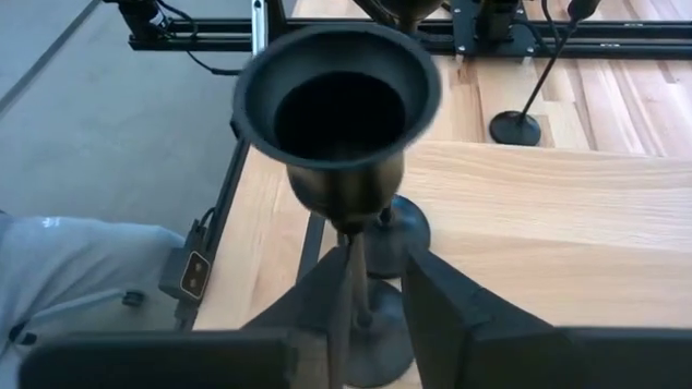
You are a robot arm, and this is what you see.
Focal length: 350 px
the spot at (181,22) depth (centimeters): 62
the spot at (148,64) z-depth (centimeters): 177
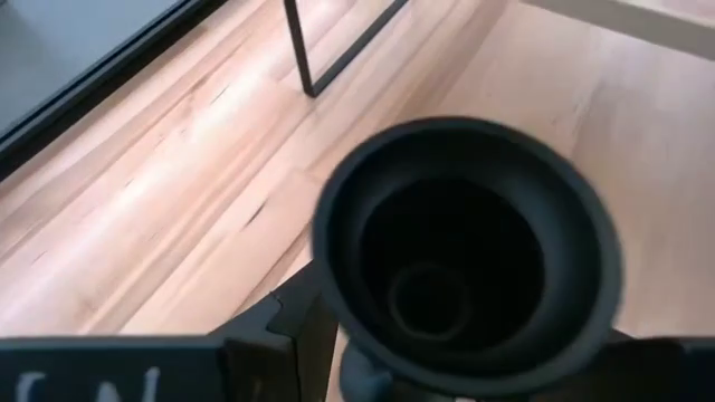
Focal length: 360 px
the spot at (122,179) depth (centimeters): 29
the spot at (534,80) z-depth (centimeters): 32
